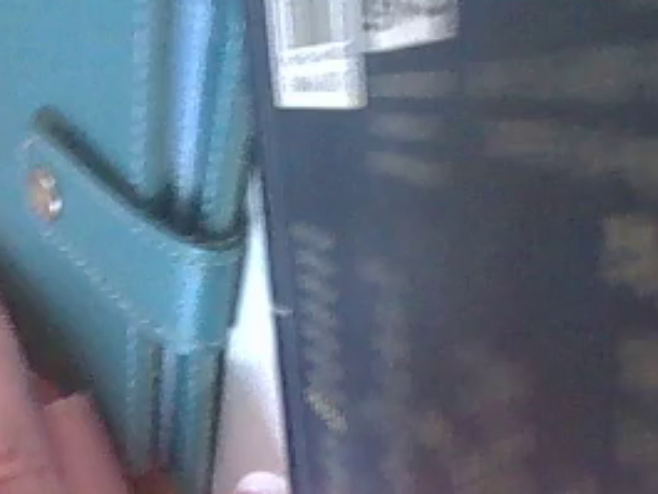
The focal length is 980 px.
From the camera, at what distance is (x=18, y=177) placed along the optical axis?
195 millimetres

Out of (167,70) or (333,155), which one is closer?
(333,155)

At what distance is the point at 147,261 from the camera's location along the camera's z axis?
164mm

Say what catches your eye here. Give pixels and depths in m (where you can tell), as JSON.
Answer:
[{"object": "teal wallet", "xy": [95, 187], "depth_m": 0.169}, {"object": "dark blue book", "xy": [654, 386]}]

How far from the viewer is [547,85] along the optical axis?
0.333ft

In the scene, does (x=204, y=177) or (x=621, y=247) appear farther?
(x=204, y=177)

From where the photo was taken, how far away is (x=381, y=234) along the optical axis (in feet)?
0.41

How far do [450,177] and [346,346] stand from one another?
31 millimetres

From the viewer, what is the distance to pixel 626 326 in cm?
9.7

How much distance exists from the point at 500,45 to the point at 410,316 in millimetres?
34

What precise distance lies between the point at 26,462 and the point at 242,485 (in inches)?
1.53

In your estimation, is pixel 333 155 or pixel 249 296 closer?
pixel 333 155

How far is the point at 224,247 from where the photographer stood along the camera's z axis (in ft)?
0.52

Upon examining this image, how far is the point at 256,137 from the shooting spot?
0.491ft

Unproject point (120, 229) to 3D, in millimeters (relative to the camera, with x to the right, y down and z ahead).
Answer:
(-34, -2, 167)

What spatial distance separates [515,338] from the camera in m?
0.11

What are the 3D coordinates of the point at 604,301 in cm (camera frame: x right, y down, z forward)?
(2.8, 0.6, 9.9)

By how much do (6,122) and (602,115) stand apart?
0.13 metres
